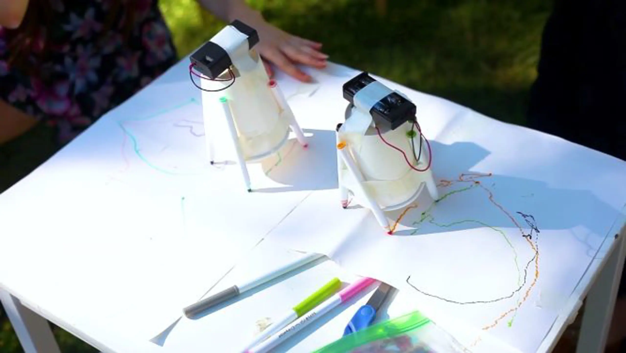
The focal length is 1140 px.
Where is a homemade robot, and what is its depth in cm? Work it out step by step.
Location: (243, 96)
Edge pixels: (218, 32), (266, 157)
Span in the image = sqrt((266 - 218)**2 + (157 - 32)**2) = 134 px
Physical span ~ 12.6 cm
Distance from the camera = focal length * physical span / span in the image = 1140 * 12.6 / 134 = 107.2 cm
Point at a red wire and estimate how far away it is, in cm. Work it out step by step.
Location: (405, 154)
Edge pixels: (374, 127), (431, 160)
Span in the image = sqrt((431 - 374)**2 + (160 - 127)**2) = 66 px
Physical span ~ 6.2 cm
Distance from the camera = focal length * physical span / span in the image = 1140 * 6.2 / 66 = 107.1 cm
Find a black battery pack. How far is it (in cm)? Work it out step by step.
Location: (384, 106)
Edge pixels: (346, 82), (414, 120)
Span in the image = sqrt((414 - 346)**2 + (120 - 82)**2) = 78 px
Physical span ~ 6.8 cm
Distance from the camera = focal length * physical span / span in the image = 1140 * 6.8 / 78 = 99.4 cm
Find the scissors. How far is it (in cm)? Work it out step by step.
Location: (368, 310)
Edge pixels: (345, 335), (389, 285)
Span in the image = sqrt((389 - 345)**2 + (335 - 285)**2) = 67 px
Physical span ~ 5.8 cm
Distance from the camera = focal length * physical span / span in the image = 1140 * 5.8 / 67 = 98.7 cm
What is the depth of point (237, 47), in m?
1.060
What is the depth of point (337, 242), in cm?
104.3
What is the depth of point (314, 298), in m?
0.998
